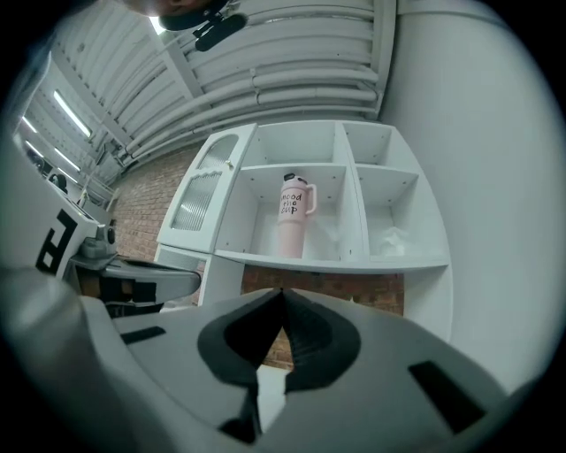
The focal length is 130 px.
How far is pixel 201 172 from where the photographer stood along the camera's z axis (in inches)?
19.18

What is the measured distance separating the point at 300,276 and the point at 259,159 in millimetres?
606

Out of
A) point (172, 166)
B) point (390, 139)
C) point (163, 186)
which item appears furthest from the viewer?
point (172, 166)

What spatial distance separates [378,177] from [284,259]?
1.397 ft

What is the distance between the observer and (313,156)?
701 mm

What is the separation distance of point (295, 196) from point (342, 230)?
21.4 cm

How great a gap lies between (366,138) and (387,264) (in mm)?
607

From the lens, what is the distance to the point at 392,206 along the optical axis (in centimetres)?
51.4

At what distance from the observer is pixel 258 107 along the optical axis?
966 mm

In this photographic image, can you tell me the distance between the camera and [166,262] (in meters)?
0.420

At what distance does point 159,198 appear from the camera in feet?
3.323

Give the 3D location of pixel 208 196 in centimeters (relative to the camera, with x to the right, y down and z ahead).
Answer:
(-25.8, -9.7, 43.2)

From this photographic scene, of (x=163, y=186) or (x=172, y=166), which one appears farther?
(x=172, y=166)

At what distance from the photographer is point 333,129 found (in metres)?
0.536

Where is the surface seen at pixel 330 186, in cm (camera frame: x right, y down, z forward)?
(19.0, -14.8, 49.1)

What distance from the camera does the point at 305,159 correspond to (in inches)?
28.84

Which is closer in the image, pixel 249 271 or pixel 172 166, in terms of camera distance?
pixel 249 271
